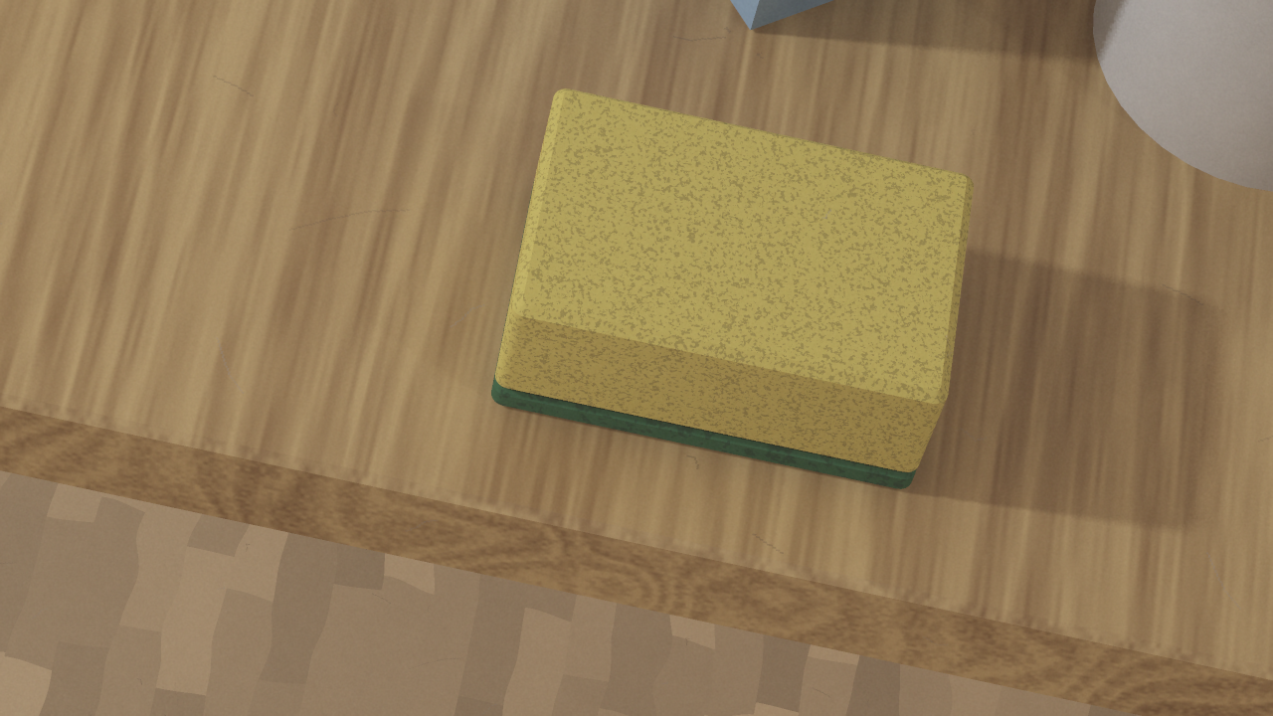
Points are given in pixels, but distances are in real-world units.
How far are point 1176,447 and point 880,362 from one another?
0.273 ft

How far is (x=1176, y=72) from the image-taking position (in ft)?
2.858

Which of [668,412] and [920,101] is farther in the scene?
[920,101]

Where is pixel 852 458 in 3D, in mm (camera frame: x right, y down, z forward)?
(46, 21, 821)

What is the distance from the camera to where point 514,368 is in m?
0.811

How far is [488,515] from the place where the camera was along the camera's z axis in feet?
2.670

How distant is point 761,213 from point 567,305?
0.161 ft

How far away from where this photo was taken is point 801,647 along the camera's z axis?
59.13 inches

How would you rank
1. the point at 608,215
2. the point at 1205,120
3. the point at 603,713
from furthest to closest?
the point at 603,713 > the point at 1205,120 > the point at 608,215

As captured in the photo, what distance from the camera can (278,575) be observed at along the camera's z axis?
1483mm

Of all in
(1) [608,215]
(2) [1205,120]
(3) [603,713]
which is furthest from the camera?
(3) [603,713]

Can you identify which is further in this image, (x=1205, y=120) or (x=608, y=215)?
(x=1205, y=120)

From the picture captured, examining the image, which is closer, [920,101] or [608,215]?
[608,215]

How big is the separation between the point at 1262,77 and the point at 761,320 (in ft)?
0.446

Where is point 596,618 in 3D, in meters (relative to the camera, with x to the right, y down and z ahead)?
(-0.015, 0.100, 1.495)

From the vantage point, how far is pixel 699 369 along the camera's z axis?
0.801 m

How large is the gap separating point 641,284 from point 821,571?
0.072 meters

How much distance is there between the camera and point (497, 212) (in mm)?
851

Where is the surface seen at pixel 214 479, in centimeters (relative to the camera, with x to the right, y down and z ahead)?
(-8.9, 2.6, 81.9)

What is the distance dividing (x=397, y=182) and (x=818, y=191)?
3.76 inches

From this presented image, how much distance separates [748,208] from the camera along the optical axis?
2.676 feet

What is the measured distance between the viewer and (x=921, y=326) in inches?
31.75

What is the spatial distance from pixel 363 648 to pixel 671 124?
0.676m
